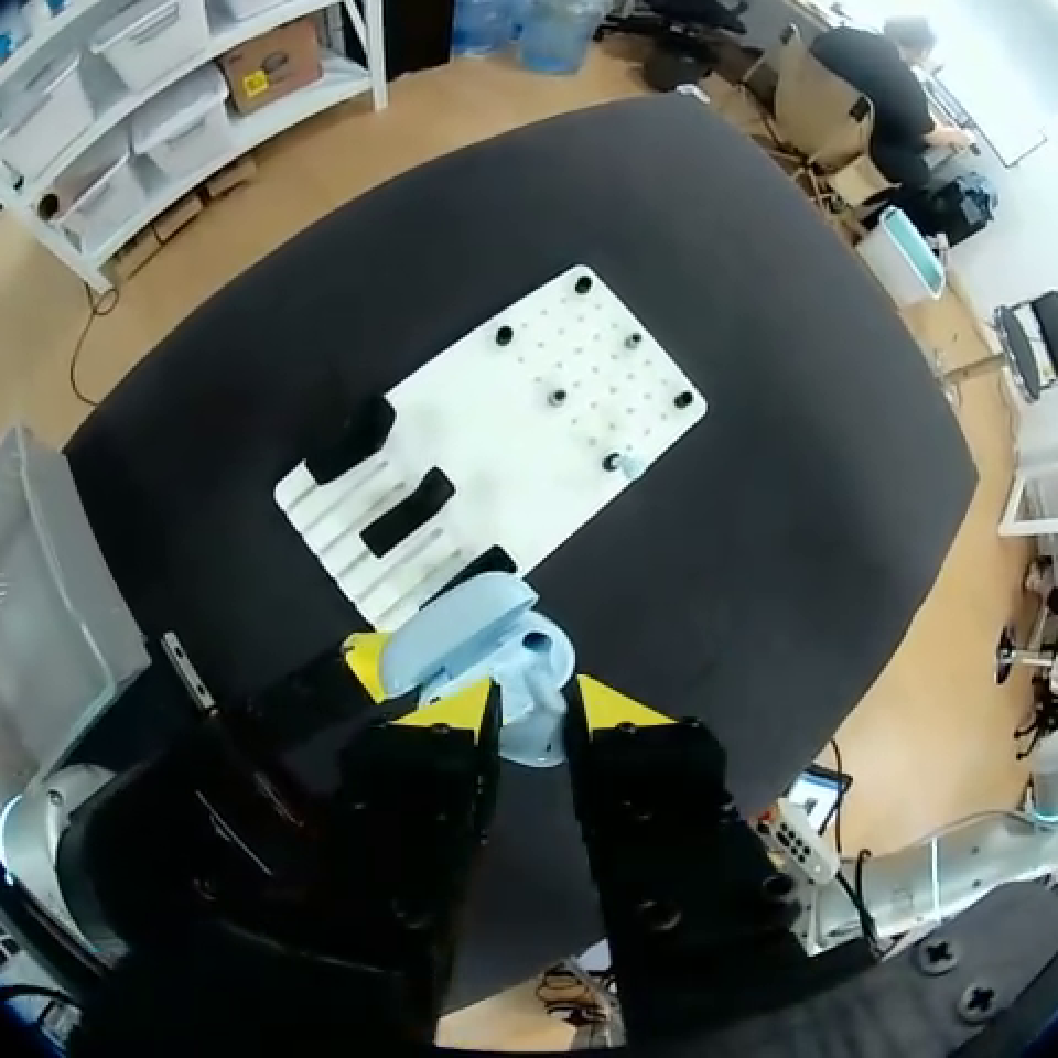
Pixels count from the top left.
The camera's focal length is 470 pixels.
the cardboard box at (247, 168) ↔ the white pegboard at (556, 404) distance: 155 centimetres
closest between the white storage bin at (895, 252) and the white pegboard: The white pegboard
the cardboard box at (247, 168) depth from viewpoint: 94 centimetres
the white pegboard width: 16 centimetres
